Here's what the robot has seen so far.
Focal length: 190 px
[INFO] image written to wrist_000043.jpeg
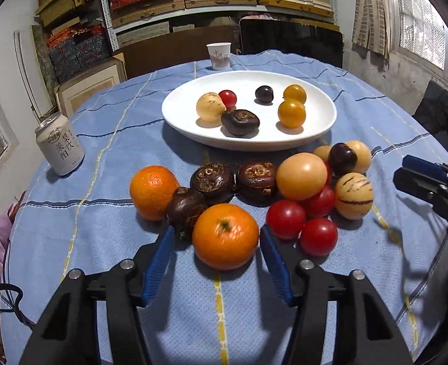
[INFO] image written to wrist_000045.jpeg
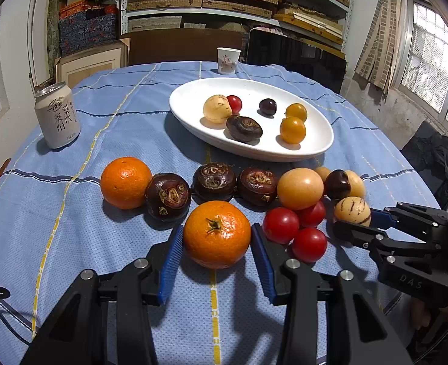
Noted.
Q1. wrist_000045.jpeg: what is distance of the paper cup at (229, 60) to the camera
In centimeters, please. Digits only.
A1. 46.4

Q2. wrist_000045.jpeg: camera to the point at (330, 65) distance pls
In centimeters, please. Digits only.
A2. 122.1

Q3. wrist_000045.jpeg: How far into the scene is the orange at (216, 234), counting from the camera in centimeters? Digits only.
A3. 10.4

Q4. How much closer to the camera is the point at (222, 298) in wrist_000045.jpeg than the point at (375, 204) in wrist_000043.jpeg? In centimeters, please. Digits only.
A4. 3.0

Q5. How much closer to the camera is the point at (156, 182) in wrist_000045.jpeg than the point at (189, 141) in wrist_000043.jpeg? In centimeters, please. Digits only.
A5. 9.5

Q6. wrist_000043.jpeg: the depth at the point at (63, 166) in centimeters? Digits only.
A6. 20.4

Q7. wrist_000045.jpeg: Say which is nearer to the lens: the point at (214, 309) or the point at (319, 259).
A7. point at (214, 309)

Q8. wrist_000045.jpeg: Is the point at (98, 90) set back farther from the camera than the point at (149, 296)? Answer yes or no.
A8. yes

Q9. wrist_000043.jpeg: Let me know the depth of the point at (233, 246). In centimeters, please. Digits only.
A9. 10.6

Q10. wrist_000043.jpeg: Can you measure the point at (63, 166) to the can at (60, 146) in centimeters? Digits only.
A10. 3.4

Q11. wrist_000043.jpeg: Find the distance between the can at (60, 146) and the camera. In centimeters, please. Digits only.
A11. 18.7

